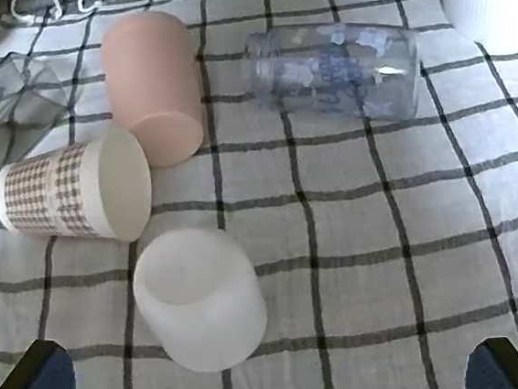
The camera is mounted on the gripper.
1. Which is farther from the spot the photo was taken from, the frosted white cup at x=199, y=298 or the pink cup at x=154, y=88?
the pink cup
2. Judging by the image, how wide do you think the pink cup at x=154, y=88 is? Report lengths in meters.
0.07 meters
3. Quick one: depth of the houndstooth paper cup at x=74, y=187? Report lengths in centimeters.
33 centimeters
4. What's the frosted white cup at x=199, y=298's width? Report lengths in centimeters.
6 centimeters
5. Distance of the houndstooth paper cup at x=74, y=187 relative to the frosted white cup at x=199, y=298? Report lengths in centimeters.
12 centimeters
